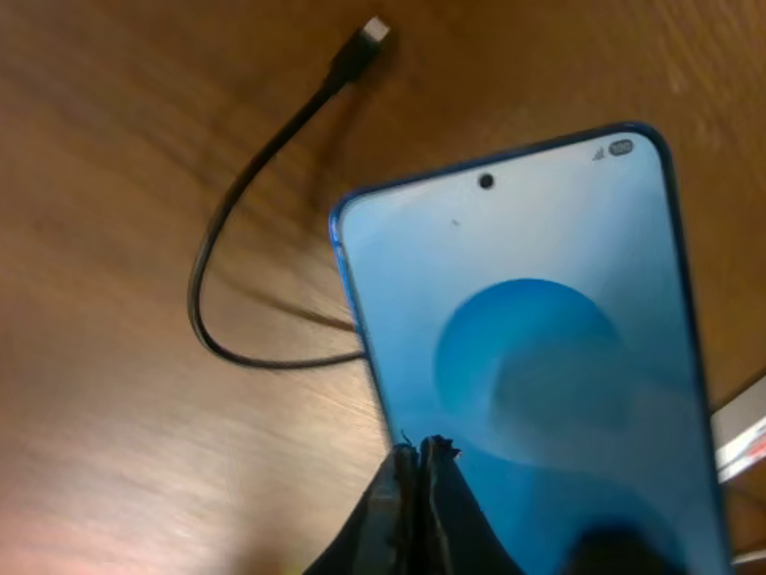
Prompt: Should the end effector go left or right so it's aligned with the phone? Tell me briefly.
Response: Right, as far as I can tell.

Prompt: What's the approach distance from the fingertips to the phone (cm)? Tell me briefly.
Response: 3.7 cm forward.

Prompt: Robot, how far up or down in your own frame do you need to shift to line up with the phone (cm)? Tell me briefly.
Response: The phone is 2.8 cm up.

